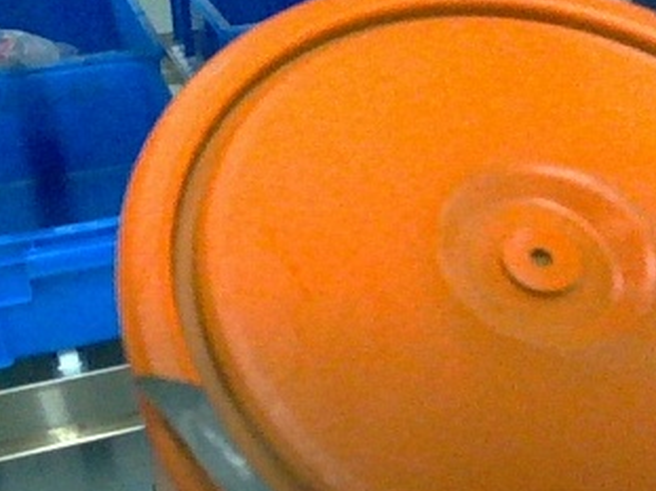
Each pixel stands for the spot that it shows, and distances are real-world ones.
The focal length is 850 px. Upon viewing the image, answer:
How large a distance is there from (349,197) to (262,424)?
0.02m

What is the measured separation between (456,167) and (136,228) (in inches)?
0.98

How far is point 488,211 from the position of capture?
0.07 metres

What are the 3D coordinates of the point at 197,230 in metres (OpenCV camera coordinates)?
(-0.010, -0.001, 0.064)

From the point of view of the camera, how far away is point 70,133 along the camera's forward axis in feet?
3.88

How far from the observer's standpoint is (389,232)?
0.07 meters

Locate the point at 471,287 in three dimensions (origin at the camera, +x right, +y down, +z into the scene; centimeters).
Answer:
(1.1, 0.3, 6.6)

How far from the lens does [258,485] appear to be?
65 mm

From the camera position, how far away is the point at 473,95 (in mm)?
66

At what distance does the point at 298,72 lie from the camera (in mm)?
66

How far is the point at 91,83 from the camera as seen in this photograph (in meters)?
1.16

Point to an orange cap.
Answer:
(522, 350)

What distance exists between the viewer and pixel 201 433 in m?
0.07
